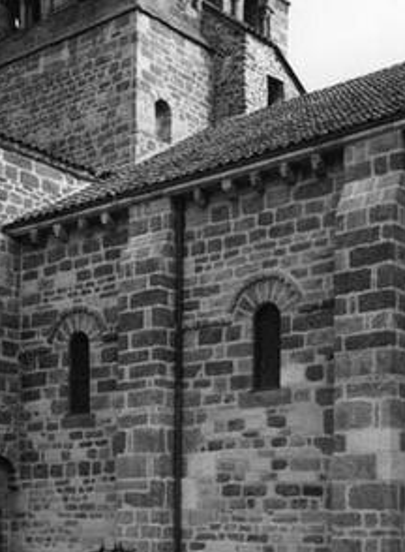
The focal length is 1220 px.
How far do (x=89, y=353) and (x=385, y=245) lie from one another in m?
6.47

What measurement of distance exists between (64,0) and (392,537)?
17198 mm

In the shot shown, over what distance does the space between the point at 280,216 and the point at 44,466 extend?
20.7ft

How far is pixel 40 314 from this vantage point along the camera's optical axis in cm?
2134

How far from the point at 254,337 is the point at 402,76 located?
5640 millimetres

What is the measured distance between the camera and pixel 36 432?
20984 mm

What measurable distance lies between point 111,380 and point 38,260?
294 cm

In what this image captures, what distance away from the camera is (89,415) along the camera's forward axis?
20243 mm

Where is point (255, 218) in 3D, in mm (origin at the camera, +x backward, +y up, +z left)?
(-18243, 846, -790)

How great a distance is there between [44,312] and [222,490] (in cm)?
523

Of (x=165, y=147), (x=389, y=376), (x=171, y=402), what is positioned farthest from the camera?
(x=165, y=147)

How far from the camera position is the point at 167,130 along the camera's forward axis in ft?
88.6

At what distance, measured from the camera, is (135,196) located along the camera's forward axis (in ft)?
63.8

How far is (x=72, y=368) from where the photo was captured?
68.4 ft

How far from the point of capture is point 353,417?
1584 centimetres

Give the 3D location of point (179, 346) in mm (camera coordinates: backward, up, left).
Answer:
(-18884, -1091, 364)

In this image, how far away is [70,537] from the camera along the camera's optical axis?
2006 cm

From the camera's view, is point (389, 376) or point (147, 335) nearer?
point (389, 376)

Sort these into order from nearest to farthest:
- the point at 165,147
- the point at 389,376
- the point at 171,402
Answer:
1. the point at 389,376
2. the point at 171,402
3. the point at 165,147

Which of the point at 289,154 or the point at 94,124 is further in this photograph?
the point at 94,124

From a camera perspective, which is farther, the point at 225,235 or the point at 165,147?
the point at 165,147

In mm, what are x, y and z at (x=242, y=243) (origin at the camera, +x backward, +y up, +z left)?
(-18356, 488, -600)

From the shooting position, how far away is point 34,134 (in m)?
28.1
